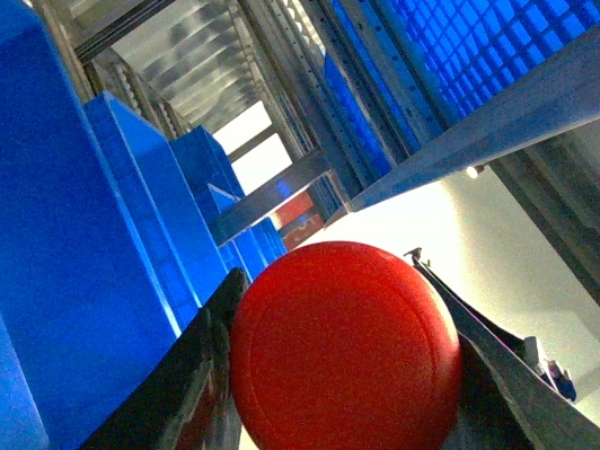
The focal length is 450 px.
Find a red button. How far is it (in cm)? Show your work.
Pixel: (346, 344)
Edges: (230, 346), (459, 346)
Size in the image = 459 - 230 = 229 px
True size ~ 3.7 cm
Depth = focal length * true size / size in the image = 450 * 3.7 / 229 = 7.3 cm
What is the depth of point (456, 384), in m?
0.069
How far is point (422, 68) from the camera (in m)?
0.418
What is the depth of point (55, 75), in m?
0.444
